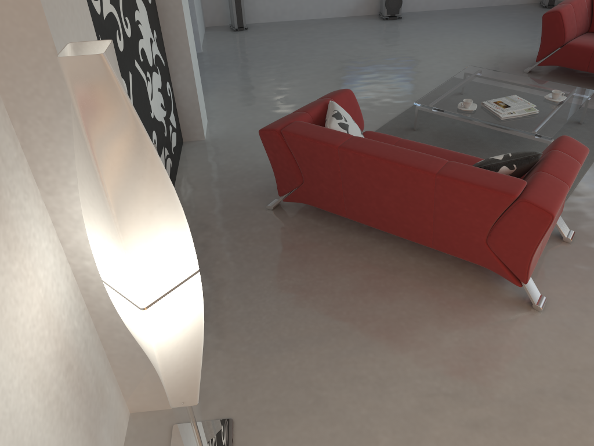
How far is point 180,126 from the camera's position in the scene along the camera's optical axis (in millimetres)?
4618

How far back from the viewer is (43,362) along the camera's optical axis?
1.63 meters

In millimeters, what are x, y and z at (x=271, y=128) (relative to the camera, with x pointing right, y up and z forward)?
(-158, 592, 3213)

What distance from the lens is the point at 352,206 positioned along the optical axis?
10.6ft

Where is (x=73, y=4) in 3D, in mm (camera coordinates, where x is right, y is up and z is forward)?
(-702, 685, 1618)

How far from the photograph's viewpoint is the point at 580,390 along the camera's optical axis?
244 cm

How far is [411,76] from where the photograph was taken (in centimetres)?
571

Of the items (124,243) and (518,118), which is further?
(518,118)

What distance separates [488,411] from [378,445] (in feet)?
1.80

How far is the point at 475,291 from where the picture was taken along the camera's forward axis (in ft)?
9.85

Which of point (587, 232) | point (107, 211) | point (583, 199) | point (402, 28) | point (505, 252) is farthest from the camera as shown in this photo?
point (402, 28)

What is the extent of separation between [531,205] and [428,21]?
570cm

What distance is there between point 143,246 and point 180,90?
3.25 m

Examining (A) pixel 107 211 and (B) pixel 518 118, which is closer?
(A) pixel 107 211

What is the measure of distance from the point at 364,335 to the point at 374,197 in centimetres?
82

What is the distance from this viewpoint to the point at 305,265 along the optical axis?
3252 millimetres

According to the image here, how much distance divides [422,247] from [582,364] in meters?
1.13

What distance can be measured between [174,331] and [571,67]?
5177mm

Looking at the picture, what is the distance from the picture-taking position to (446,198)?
2729mm

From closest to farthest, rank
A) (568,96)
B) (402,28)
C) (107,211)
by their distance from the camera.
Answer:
(107,211) < (568,96) < (402,28)

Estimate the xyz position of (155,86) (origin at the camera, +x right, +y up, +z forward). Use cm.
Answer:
(-102, 98, 369)

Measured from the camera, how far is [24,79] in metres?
1.49

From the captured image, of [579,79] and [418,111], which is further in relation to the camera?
[579,79]
